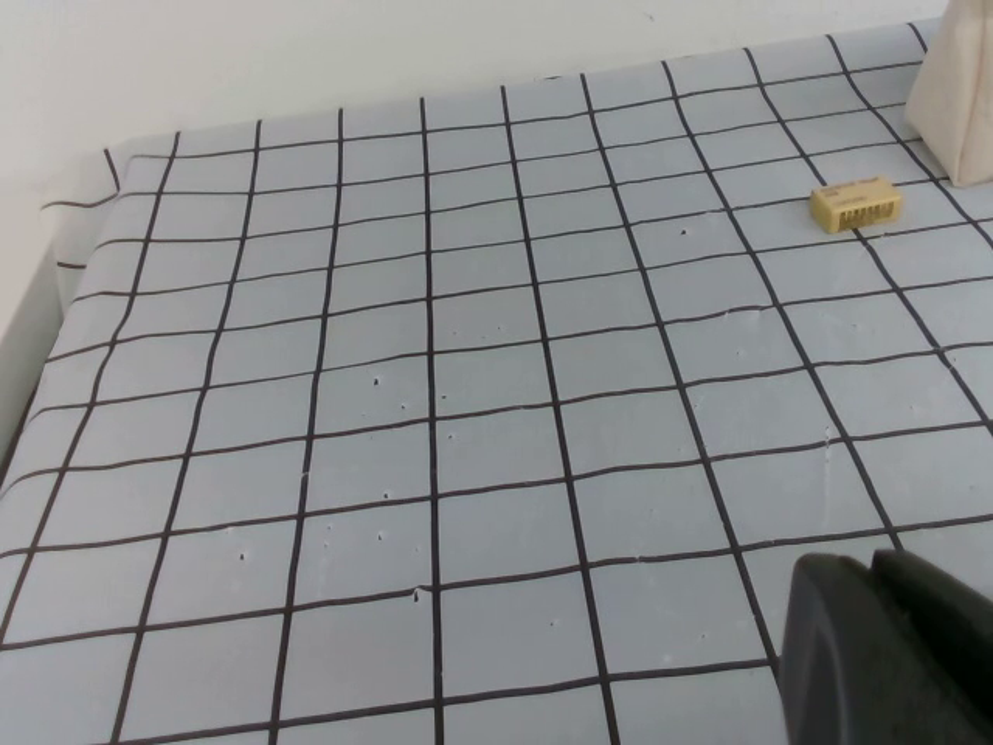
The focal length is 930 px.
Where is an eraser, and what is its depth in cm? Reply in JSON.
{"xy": [857, 205], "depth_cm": 42.5}
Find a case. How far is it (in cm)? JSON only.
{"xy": [958, 93], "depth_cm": 42.7}
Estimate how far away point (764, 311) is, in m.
0.39
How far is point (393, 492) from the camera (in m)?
0.34
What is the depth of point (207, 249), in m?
0.48
